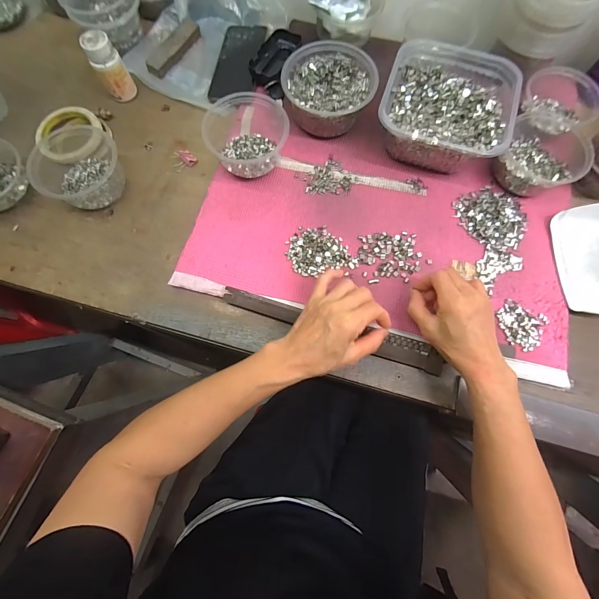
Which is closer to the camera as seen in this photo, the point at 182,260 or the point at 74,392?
the point at 182,260

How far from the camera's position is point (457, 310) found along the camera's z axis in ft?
1.049

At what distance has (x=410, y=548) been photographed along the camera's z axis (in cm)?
43.8

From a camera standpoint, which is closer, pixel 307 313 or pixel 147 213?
pixel 307 313

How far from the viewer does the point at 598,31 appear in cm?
49.1

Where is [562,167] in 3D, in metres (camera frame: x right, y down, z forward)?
(0.378, -0.189, 0.439)

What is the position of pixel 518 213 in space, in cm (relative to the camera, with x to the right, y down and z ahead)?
(31.1, -12.2, 43.2)

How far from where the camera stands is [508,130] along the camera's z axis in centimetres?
39.3

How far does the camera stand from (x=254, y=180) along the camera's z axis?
0.459 m

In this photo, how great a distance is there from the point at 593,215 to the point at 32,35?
971 mm

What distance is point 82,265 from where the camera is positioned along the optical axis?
43.1cm

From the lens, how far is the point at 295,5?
557 millimetres

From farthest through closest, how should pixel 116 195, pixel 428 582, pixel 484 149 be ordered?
1. pixel 428 582
2. pixel 116 195
3. pixel 484 149

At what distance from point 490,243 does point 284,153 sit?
329 millimetres

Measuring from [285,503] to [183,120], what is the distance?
61.2 cm

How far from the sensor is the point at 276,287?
0.417 m

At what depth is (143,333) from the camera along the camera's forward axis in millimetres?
906

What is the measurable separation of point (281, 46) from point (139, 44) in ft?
0.827

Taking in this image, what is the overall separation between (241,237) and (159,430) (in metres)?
0.261

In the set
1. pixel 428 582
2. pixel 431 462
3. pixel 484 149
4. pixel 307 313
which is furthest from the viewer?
pixel 431 462

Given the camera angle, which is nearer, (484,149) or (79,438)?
(484,149)

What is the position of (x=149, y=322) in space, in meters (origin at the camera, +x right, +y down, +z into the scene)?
(-0.202, 0.031, 0.412)

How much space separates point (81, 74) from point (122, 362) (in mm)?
856
